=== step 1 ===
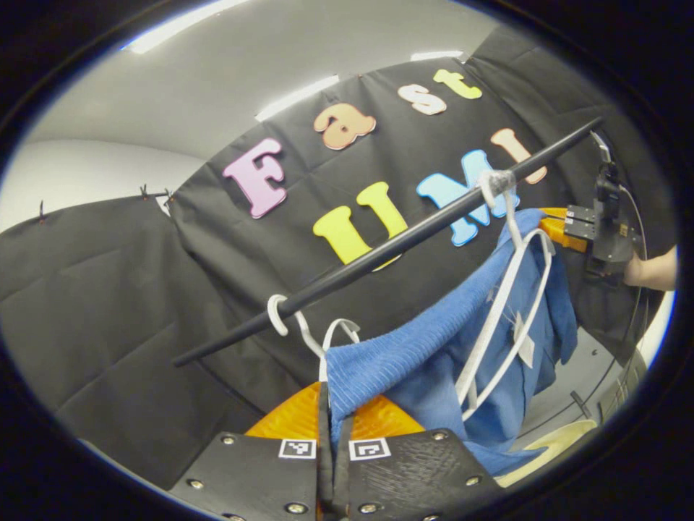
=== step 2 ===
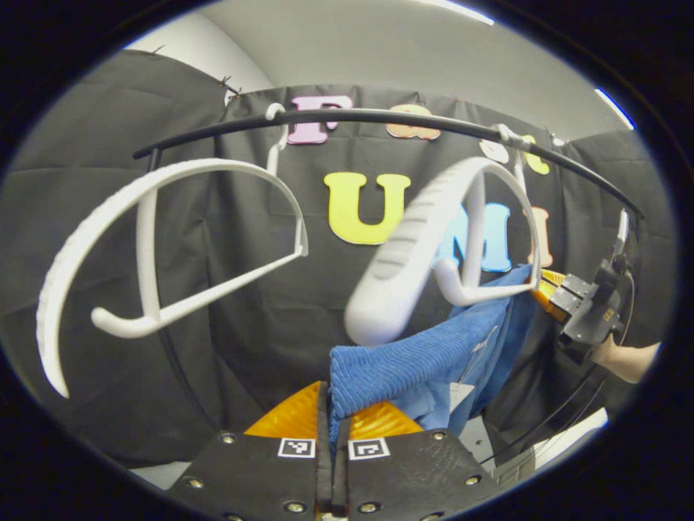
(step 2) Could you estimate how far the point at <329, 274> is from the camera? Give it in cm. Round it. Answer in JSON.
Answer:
{"result_cm": 85}
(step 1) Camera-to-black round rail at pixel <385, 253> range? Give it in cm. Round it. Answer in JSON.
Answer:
{"result_cm": 20}
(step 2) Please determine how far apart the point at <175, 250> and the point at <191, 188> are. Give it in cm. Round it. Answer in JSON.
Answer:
{"result_cm": 29}
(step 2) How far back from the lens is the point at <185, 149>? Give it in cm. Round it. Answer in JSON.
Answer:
{"result_cm": 65}
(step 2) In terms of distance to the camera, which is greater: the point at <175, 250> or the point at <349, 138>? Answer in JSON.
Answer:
{"result": "point at <349, 138>"}
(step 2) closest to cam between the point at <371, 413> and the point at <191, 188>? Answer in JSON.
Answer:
{"result": "point at <371, 413>"}
